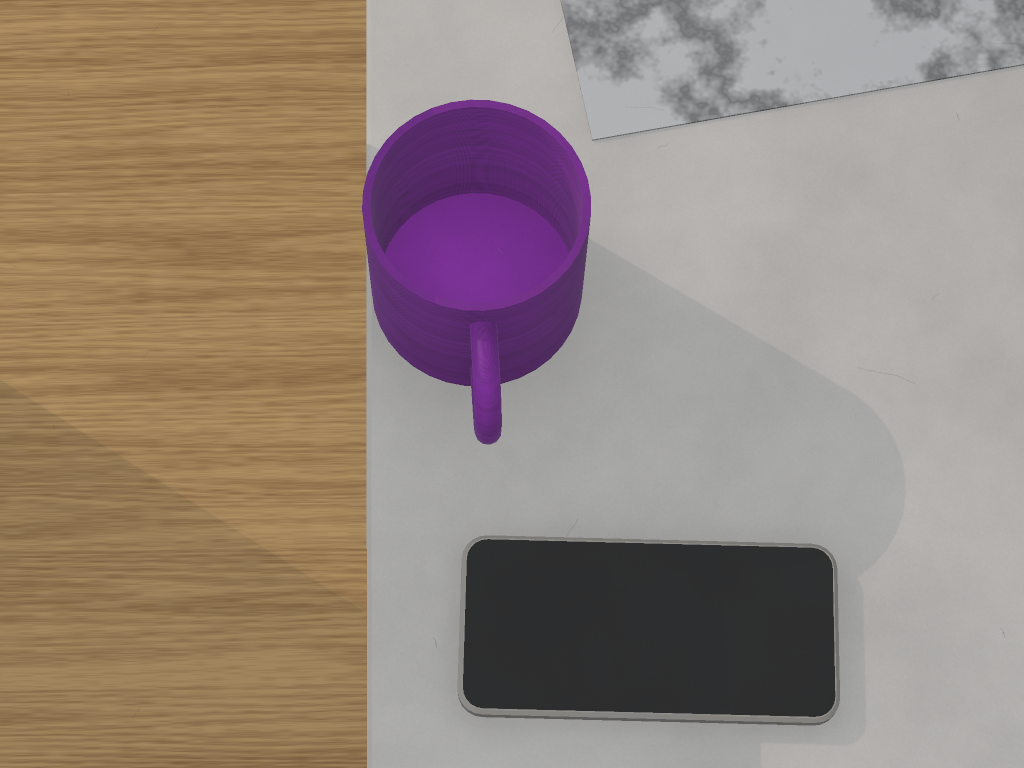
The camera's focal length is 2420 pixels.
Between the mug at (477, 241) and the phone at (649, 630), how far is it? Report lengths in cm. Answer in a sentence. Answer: The 3D distance between the phone at (649, 630) and the mug at (477, 241) comes to 17.1 centimeters.
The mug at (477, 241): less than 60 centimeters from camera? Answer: nope
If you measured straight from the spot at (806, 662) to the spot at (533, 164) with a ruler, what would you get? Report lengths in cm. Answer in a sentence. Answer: Measured in 3D, the distance from the spot at (806, 662) to the spot at (533, 164) is 21.4 centimeters.
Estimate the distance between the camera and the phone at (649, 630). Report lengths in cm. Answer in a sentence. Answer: The z-distance from the camera to the phone at (649, 630) is 90.2 centimeters.
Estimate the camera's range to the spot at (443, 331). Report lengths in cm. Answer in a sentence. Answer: The camera is separated from the spot at (443, 331) by 88.8 centimeters.
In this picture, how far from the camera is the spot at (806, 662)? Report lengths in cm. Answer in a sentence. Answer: The camera's distance to the spot at (806, 662) comes out to 89.9 centimeters.
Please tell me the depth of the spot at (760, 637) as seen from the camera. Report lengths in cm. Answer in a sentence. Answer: The spot at (760, 637) lies at roughly 90.2 centimeters from the camera.
